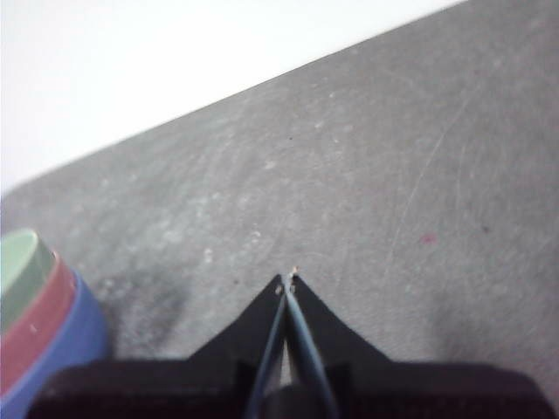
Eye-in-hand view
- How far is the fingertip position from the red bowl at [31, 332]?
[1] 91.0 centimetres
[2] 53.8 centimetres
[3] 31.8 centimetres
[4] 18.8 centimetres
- [4]
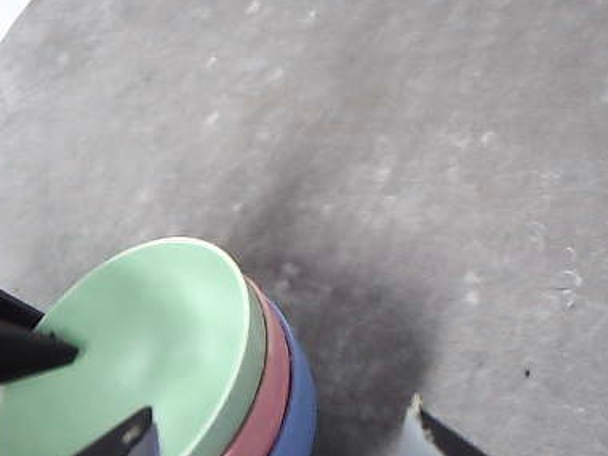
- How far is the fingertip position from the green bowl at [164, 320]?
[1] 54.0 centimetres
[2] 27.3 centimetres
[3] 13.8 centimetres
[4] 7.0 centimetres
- [2]
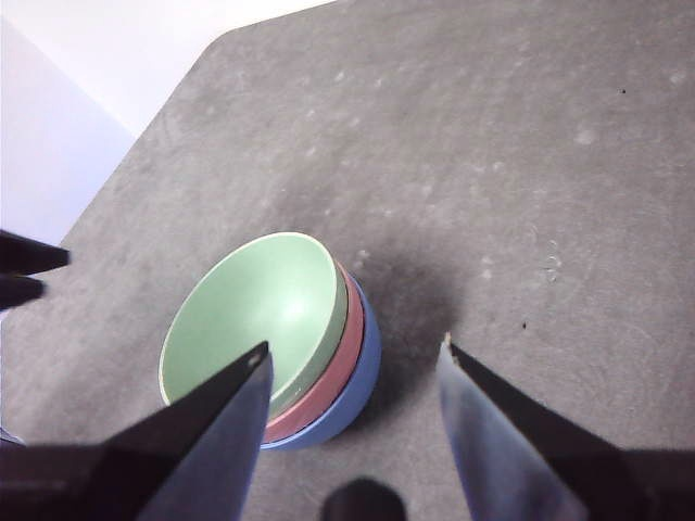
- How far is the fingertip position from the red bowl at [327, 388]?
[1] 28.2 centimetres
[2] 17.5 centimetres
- [2]
